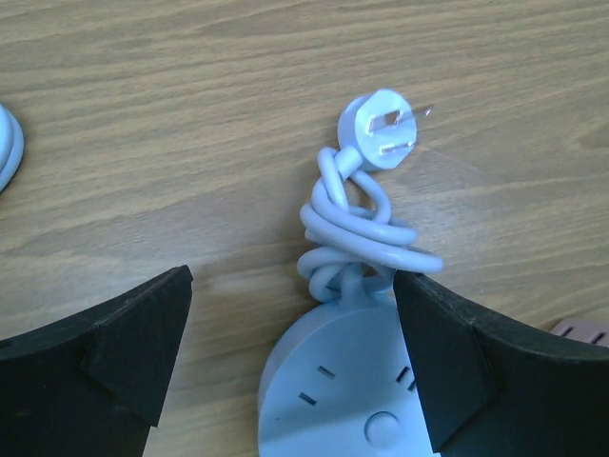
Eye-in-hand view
The side offset from the fingertips to the round white socket block at (337, 395) works out to 18 mm right.
The estimated depth of the round white socket block at (337, 395) from the camera is 145 mm.
